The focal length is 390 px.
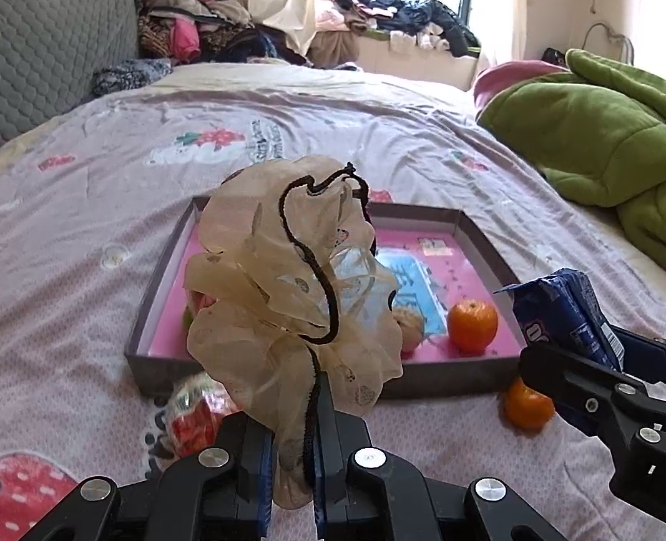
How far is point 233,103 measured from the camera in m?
0.789

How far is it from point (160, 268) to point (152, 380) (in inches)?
3.98

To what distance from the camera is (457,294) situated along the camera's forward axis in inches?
13.27

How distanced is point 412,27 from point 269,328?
3.010m

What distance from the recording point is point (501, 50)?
236.5 cm

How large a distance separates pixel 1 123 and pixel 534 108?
119.8 centimetres

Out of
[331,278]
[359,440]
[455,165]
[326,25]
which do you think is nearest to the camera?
[359,440]

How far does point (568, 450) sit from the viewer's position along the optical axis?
206 millimetres

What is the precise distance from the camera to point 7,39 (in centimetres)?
55.0

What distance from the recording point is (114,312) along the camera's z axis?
0.878 feet

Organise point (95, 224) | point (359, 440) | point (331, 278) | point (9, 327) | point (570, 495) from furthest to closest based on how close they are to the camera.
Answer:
point (95, 224), point (9, 327), point (570, 495), point (331, 278), point (359, 440)

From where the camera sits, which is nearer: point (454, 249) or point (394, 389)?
point (394, 389)

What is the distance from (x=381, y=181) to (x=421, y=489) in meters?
0.492

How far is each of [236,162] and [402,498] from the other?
0.523m

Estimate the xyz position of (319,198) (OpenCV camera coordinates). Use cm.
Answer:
(-0.4, -2.3, 12.2)

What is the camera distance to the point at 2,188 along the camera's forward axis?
401 mm

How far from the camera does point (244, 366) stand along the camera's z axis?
0.307ft

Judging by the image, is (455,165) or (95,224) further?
(455,165)

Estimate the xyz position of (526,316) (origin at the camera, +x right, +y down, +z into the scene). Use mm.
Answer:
(76, 17, 136)

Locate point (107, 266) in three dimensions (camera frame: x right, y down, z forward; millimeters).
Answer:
(-203, -5, 306)

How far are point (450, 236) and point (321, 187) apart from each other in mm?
328

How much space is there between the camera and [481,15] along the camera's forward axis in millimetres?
2598

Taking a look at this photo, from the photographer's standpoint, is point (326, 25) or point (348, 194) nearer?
point (348, 194)
